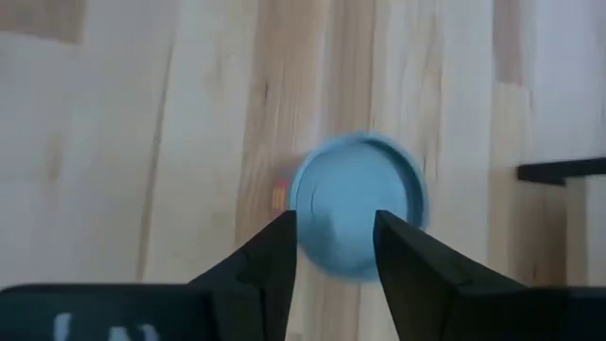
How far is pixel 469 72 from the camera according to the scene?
0.216 metres

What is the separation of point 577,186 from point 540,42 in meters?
0.120

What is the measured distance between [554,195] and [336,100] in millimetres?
181

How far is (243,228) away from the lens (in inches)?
6.57

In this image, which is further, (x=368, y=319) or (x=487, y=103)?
(x=487, y=103)

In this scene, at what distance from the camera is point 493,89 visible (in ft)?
0.724

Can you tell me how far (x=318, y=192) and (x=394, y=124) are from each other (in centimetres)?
9.0

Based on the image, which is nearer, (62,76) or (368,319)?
(62,76)

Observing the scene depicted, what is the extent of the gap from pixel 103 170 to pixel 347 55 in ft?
0.495

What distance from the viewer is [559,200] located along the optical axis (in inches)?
8.96

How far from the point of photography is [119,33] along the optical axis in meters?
0.159

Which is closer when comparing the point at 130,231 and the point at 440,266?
the point at 440,266

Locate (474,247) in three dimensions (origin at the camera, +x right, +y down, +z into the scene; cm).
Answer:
(11.2, 5.0, 20.5)

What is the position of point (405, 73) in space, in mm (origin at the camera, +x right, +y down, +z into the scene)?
(64, -66, 202)

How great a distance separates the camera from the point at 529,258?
217mm

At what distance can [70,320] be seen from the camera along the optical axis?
0.035 meters

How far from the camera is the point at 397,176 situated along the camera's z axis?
0.138m

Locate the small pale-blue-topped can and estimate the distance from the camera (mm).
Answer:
(357, 206), 136 mm
